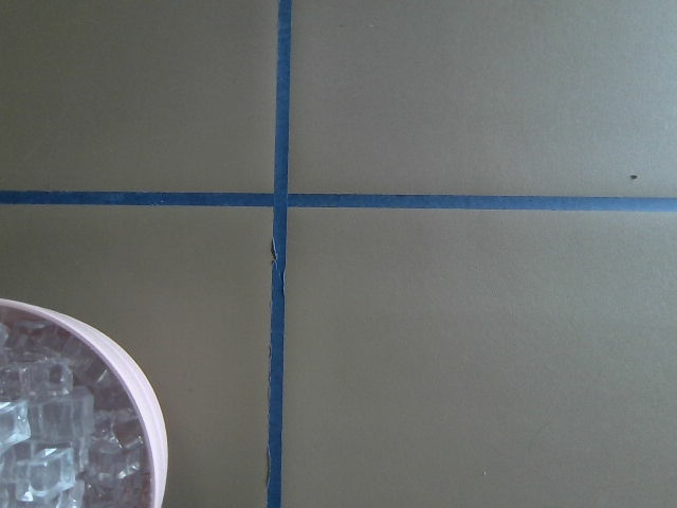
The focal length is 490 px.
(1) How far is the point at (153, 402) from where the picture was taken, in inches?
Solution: I'd say 11.6 in.
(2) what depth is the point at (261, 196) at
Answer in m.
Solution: About 0.363 m.
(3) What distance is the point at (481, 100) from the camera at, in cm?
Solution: I'd say 36.5 cm.
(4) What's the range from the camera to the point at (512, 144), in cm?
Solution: It's roughly 36.3 cm from the lens.
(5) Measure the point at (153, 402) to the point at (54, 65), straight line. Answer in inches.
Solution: That's roughly 10.4 in.
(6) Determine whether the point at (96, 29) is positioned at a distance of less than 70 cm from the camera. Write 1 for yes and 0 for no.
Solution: 1
